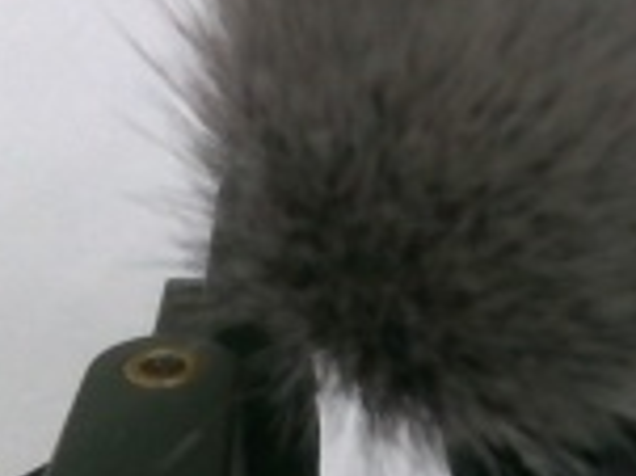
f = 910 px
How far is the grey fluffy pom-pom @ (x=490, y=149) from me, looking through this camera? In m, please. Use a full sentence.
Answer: The range from the camera to the grey fluffy pom-pom @ (x=490, y=149) is 0.072 meters.
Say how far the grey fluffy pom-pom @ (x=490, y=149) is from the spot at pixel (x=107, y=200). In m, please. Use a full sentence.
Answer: In the real scene, the grey fluffy pom-pom @ (x=490, y=149) and the spot at pixel (x=107, y=200) are separated by 0.205 meters, point to point.
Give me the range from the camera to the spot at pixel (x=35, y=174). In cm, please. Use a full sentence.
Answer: The spot at pixel (x=35, y=174) appears at a camera distance of 26.5 centimeters.
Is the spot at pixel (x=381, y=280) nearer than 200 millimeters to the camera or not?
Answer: yes
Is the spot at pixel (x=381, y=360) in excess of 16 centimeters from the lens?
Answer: no
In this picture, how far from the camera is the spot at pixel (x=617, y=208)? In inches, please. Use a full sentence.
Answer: Looking through the camera, the spot at pixel (x=617, y=208) is about 2.8 inches away.
